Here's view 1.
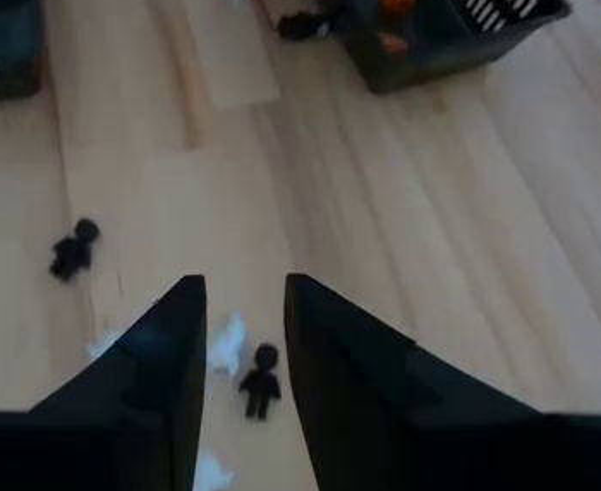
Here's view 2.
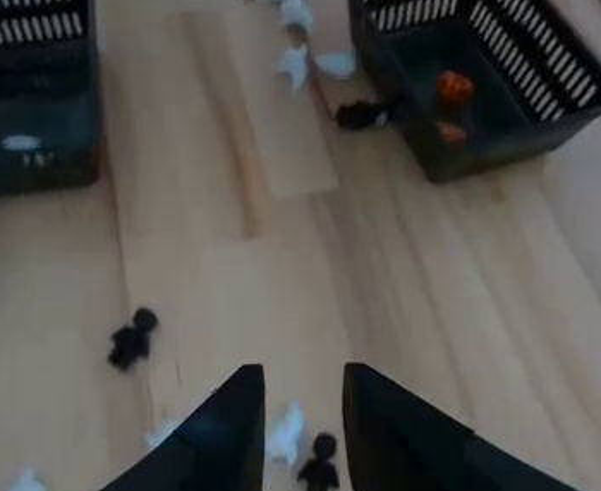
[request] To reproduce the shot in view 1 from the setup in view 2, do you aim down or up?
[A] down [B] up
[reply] [A]
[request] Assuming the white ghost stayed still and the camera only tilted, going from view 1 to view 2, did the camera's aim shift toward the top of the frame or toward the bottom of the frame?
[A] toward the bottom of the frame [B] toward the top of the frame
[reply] [B]
